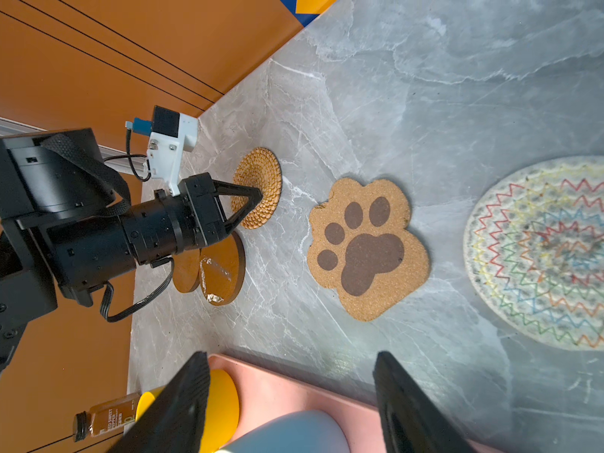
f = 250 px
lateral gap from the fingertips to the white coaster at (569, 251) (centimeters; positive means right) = 16.2
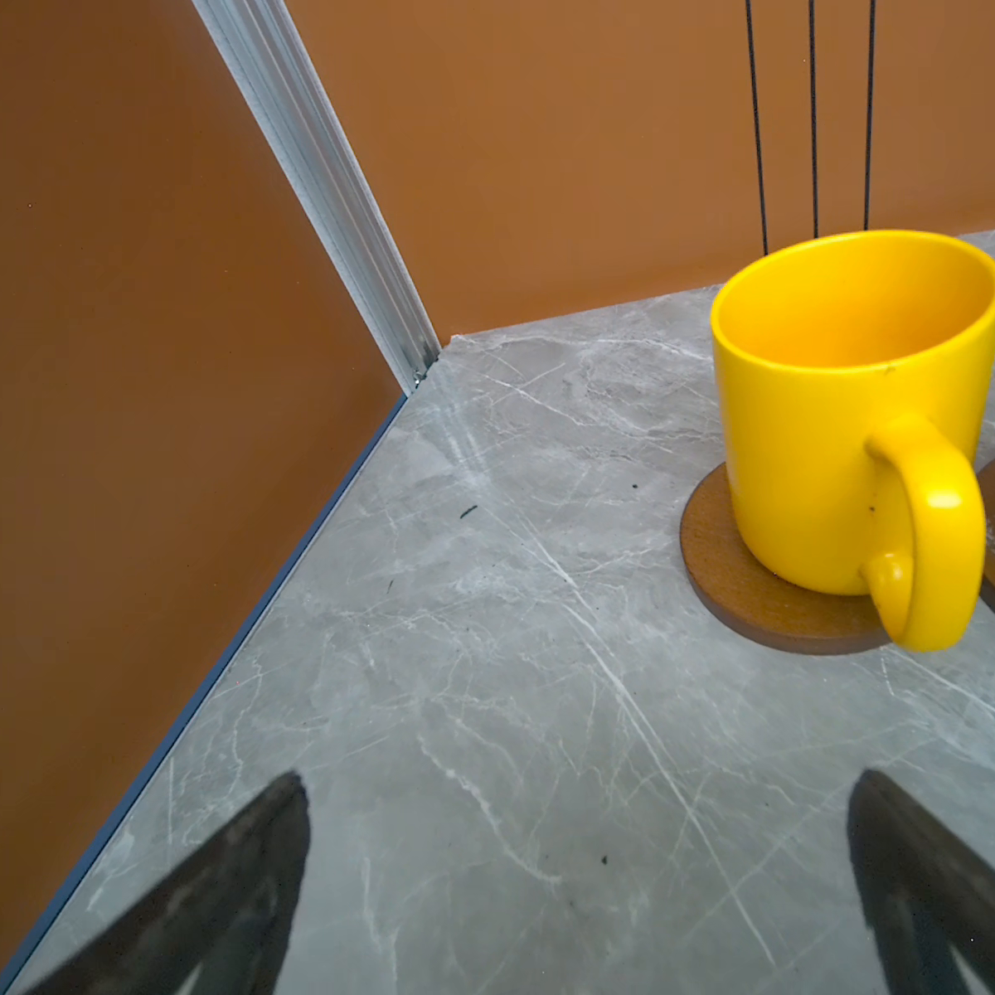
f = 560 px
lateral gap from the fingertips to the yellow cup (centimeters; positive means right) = 7.2
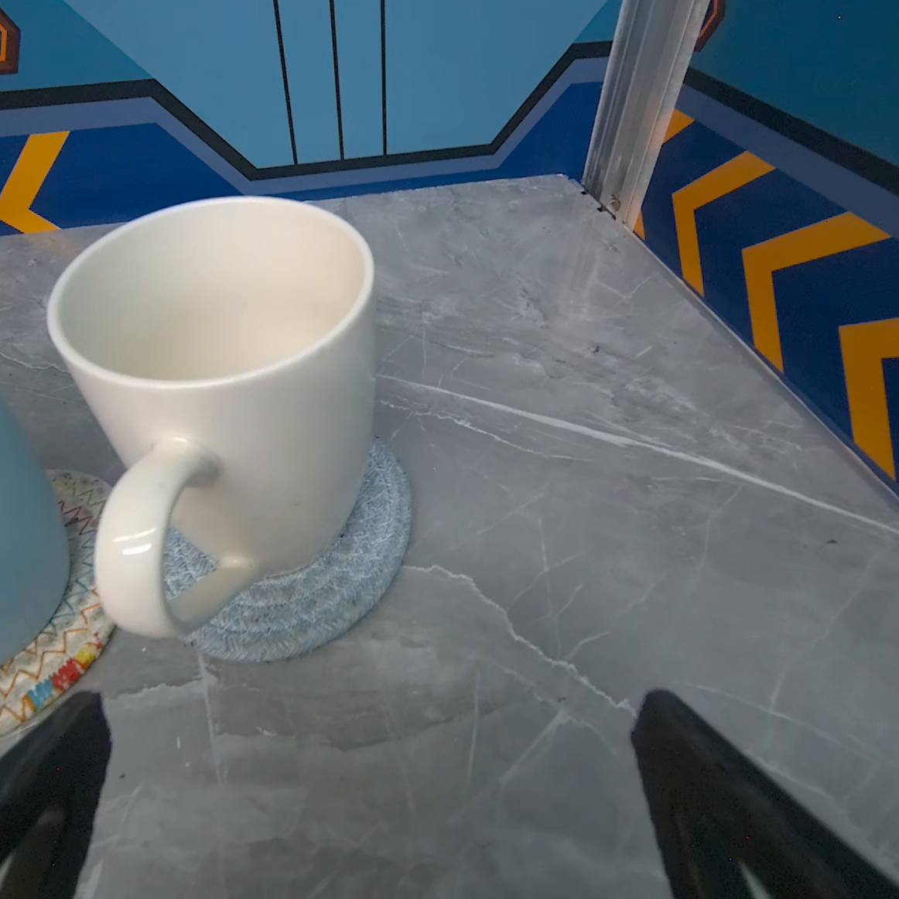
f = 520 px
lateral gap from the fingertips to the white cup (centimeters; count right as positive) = -2.9
